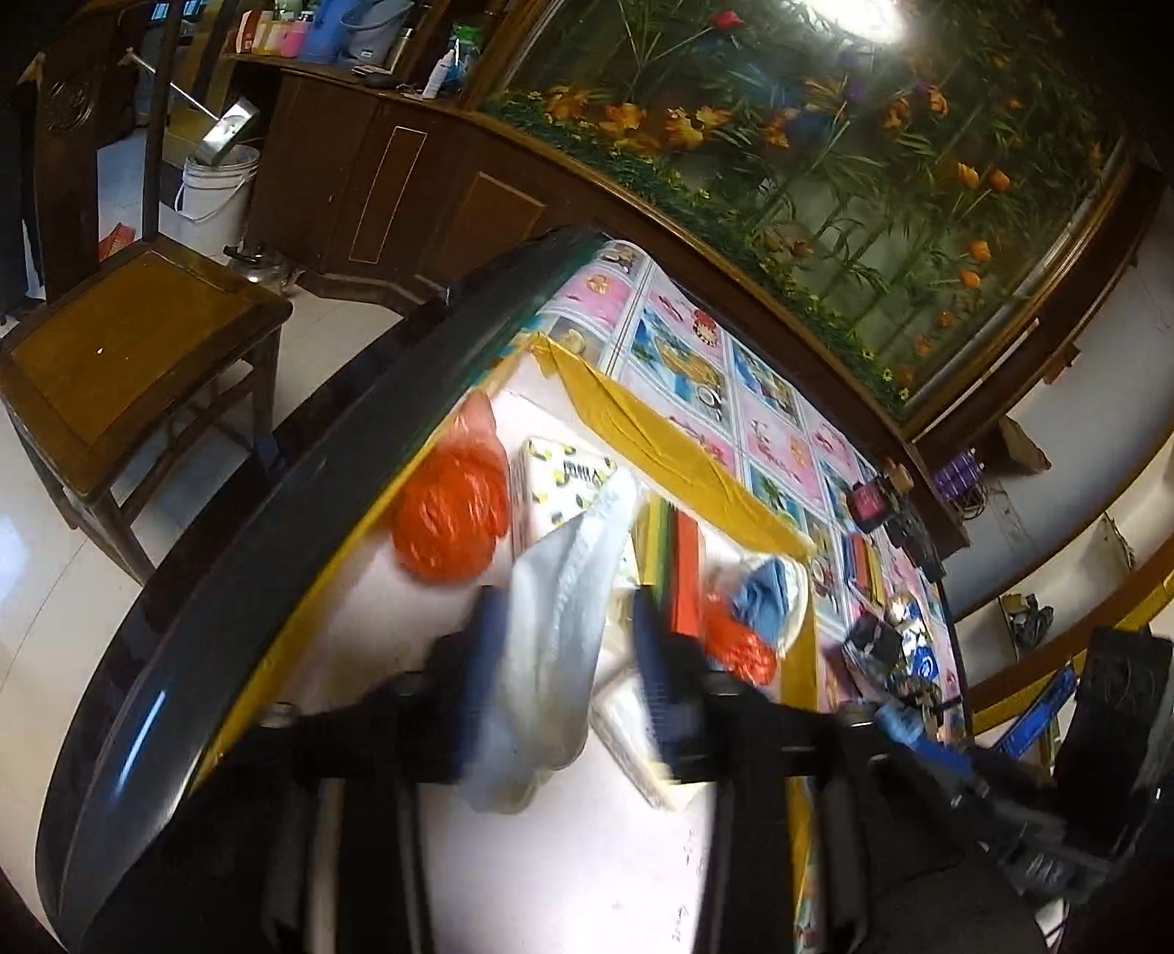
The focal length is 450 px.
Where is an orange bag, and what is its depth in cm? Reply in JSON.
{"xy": [452, 514], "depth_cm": 14.5}
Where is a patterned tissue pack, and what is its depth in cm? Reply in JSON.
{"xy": [566, 478], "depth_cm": 20.6}
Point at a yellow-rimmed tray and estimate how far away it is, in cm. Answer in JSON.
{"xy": [683, 456], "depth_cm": 26.0}
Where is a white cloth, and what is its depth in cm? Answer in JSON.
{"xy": [558, 624], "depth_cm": 11.2}
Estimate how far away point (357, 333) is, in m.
1.23
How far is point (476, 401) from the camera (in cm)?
17.0
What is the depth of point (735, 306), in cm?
117.5
